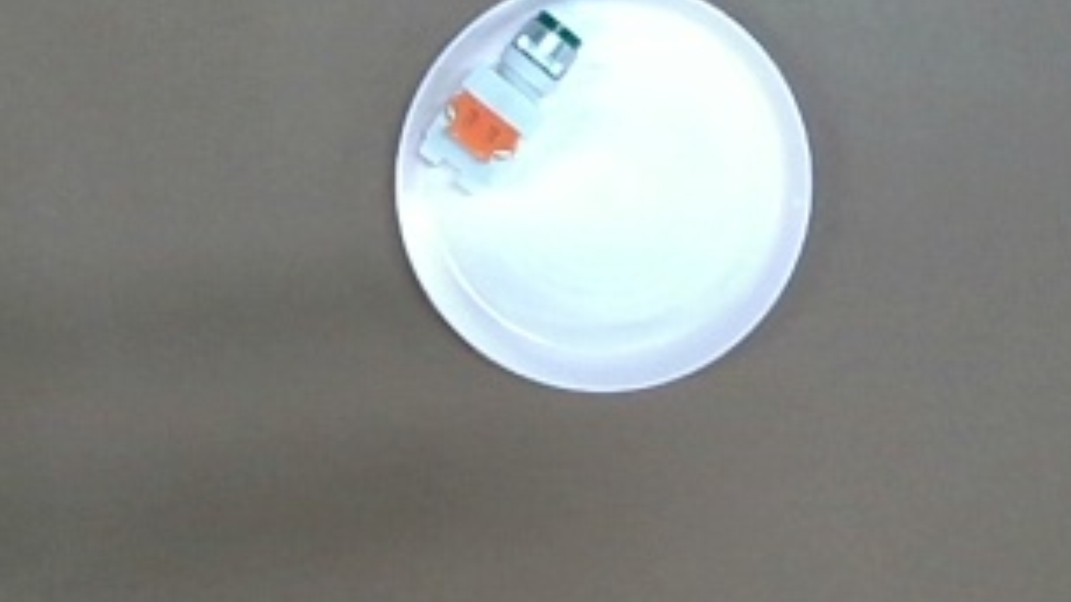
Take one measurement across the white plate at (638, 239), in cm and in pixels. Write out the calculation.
Physical span ≈ 18.4 cm
Edges: (397, 183), (810, 183)
Span in the image = 810 - 397 = 413 px
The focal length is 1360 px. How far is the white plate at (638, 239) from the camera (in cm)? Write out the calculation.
Depth = focal length × physical span / span in the image = 1360 × 18.4 / 413 = 60.6 cm
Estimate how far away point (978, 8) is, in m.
0.606
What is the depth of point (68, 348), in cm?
63.0
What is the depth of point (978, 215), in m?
0.617
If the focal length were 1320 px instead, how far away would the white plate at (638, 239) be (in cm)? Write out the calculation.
Depth = focal length × physical span / span in the image = 1320 × 18.4 / 413 = 58.8 cm
